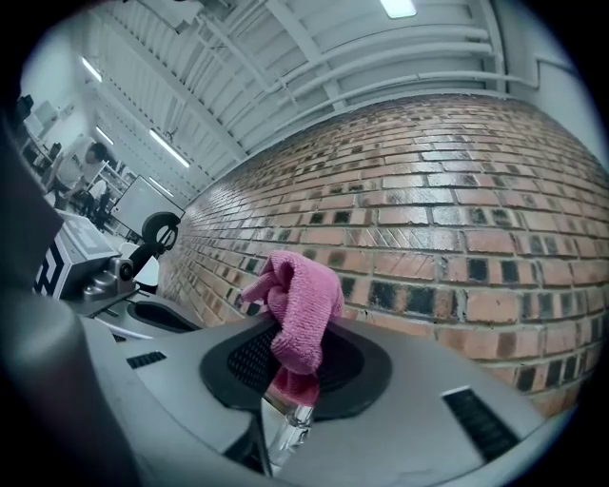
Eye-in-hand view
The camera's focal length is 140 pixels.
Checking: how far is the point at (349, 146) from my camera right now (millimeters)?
roughly 566 millimeters
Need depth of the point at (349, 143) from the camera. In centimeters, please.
roughly 58.2 centimeters
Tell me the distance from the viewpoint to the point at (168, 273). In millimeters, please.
roughly 1082 millimeters
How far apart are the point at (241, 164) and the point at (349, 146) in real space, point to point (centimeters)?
roughly 174.0 centimeters
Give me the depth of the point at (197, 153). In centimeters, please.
roughly 234.0 centimeters
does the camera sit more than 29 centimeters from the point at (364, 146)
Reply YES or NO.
YES
